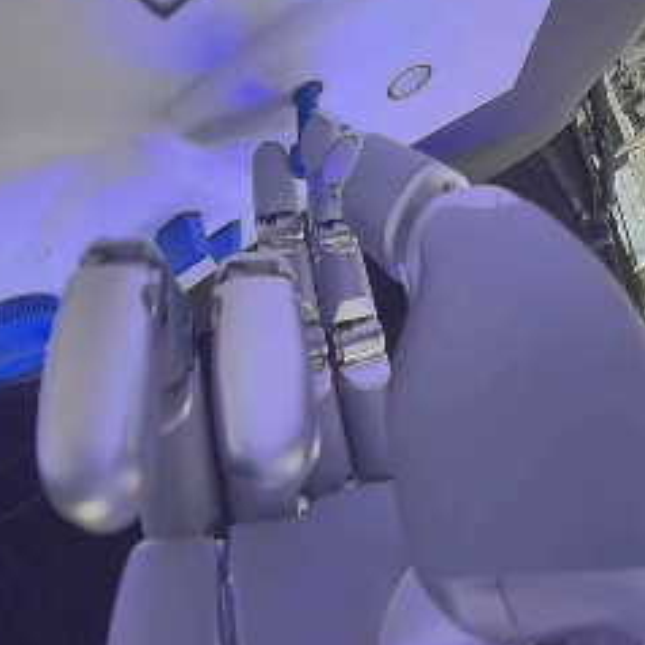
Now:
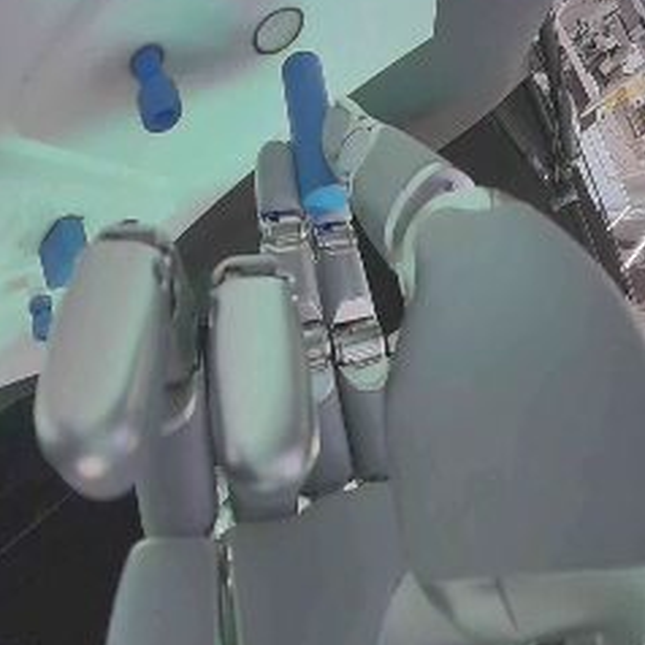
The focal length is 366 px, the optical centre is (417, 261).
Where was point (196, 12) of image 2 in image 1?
[353, 60]
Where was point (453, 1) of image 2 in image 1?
[534, 62]
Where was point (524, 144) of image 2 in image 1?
[565, 184]
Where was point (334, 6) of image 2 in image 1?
[449, 65]
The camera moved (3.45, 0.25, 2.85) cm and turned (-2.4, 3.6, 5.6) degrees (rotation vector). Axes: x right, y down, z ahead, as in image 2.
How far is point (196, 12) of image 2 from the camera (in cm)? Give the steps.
Match in image 1: (353, 60)
Lens distortion: too large to triangulate
Estimated depth ≈ 9.8 cm
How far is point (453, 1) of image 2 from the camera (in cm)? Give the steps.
Match in image 1: (534, 62)
Lens distortion: too large to triangulate
Estimated depth ≈ 21.6 cm
